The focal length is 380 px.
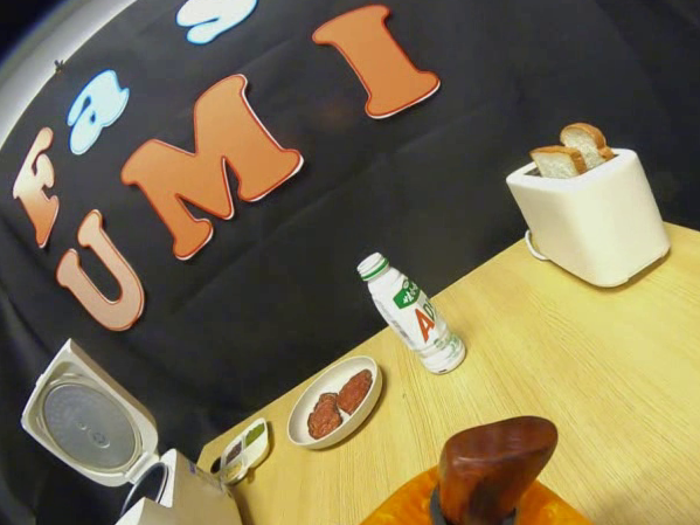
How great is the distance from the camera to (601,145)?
0.325 meters

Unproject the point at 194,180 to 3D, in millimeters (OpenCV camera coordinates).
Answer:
(-338, -195, 731)

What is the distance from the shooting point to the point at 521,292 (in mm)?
509

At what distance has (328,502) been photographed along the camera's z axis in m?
0.377

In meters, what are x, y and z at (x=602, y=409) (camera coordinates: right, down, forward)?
(0.206, 0.142, 0.241)

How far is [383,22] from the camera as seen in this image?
0.612m

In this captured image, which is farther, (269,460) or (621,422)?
(269,460)

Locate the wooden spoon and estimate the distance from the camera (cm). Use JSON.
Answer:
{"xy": [491, 462], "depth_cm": 7.5}

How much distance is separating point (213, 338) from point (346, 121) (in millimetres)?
609

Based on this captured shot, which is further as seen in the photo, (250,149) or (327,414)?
(250,149)

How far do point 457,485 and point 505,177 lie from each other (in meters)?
0.716

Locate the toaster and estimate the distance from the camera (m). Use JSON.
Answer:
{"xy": [587, 216], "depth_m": 0.330}

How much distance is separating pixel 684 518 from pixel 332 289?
0.728 meters

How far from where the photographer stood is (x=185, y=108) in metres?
0.682

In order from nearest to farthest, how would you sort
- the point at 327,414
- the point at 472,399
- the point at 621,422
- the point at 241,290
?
the point at 621,422, the point at 472,399, the point at 327,414, the point at 241,290

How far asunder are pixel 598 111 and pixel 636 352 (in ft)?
2.089

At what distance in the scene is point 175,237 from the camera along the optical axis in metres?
0.772

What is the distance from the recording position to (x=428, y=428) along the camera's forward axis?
0.387m

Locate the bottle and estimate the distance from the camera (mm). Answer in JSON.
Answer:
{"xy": [415, 317], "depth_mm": 441}

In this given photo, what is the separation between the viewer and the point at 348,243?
75.5 centimetres
